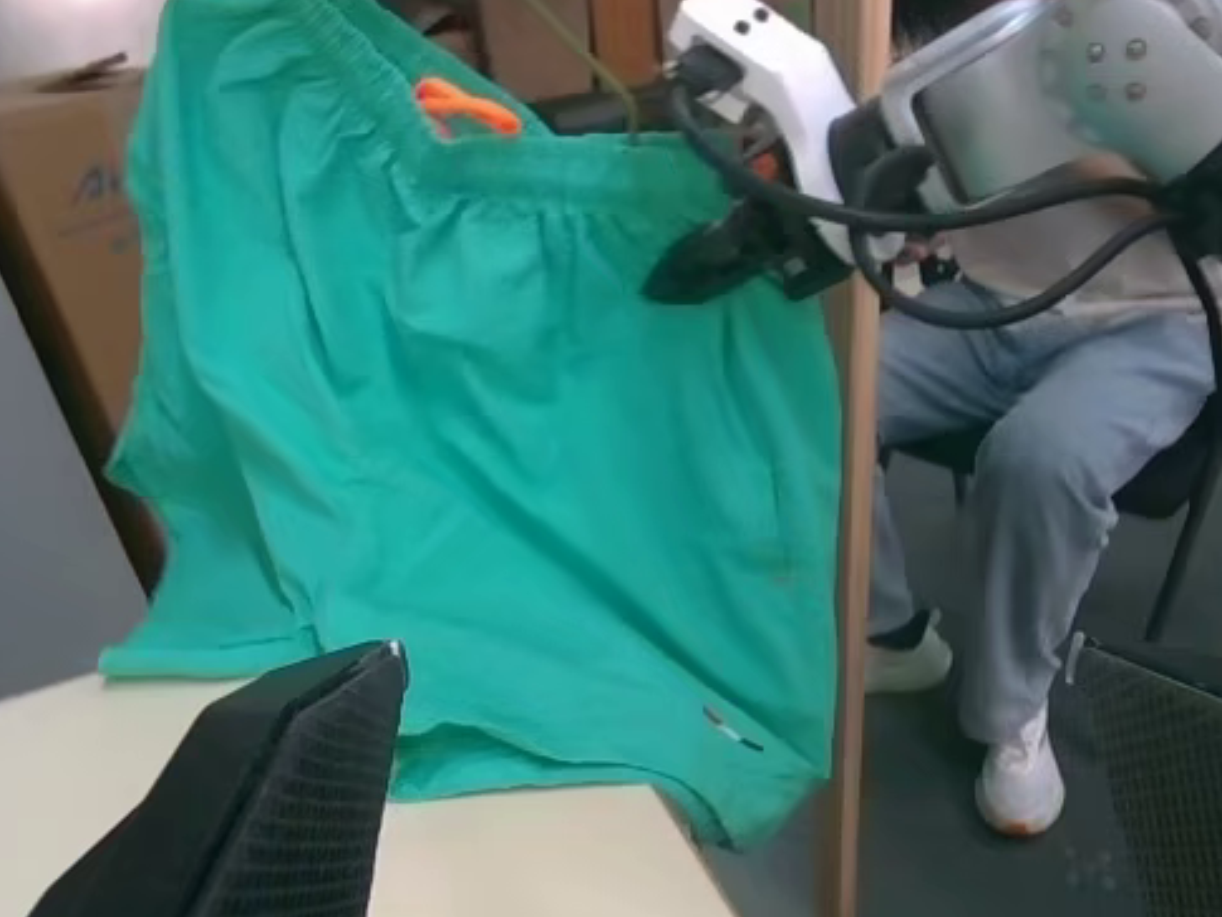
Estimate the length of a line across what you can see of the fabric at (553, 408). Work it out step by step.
Physical span ≈ 32.2 cm
Endpoints: (136, 385), (838, 425)
Span in pixels = sqrt((838 - 136)^2 + (425 - 385)^2) = 703 px
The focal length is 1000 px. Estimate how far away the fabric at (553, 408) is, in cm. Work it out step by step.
Depth = focal length * physical span / span in pixels = 1000 * 32.2 / 703 = 45.8 cm
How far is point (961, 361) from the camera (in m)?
1.083
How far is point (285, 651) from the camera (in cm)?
42.7
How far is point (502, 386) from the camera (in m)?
0.441
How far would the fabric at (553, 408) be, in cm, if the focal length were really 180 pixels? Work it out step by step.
Depth = focal length * physical span / span in pixels = 180 * 32.2 / 703 = 8.2 cm
